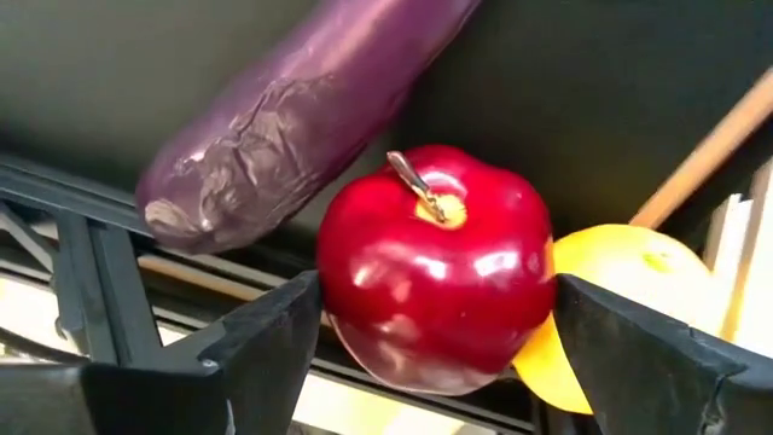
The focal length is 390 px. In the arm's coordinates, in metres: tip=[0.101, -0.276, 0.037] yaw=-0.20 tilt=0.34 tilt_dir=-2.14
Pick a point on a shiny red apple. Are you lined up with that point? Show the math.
Shiny red apple: at (436, 241)
Where the gripper would land: (426, 290)
Gap right in the picture ≈ 0.002 m
Gap up in the picture ≈ 0.023 m
Picture right, in the arm's axes = (cos(yaw), sin(yaw)) = (cos(-0.20), sin(-0.20)) = (0.980, -0.199)
Picture up, in the arm's axes = (-sin(yaw), cos(yaw)) = (0.199, 0.980)
Move = gap right · picture right + gap up · picture up = 0.002 · (0.980, -0.199) + 0.023 · (0.199, 0.980) = (0.007, 0.022) m
Target = tip + move = (0.101, -0.276) + (0.007, 0.022) = (0.108, -0.254) m
Length of the move = √(0.007² + 0.022²) = 0.023 m
Lined up (within 0.02 m)? 0.023 ≥ 0.02, so no
